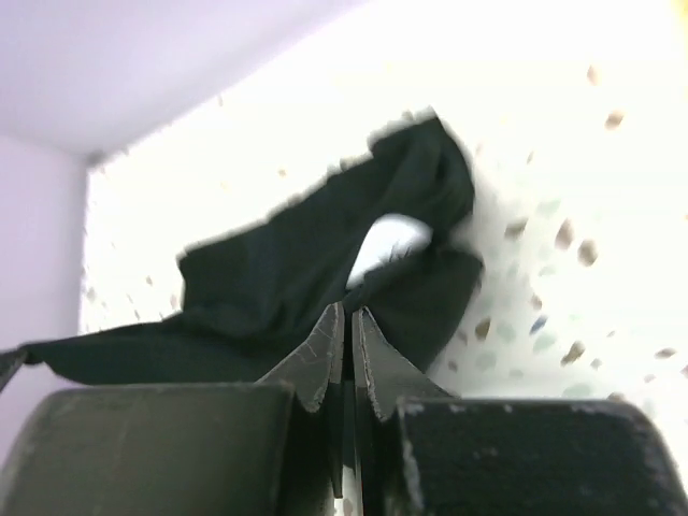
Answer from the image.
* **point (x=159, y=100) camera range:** 66 cm
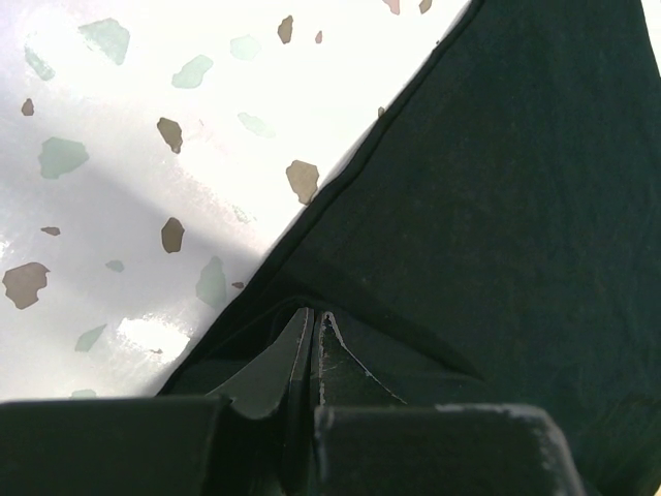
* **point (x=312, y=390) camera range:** 8 cm
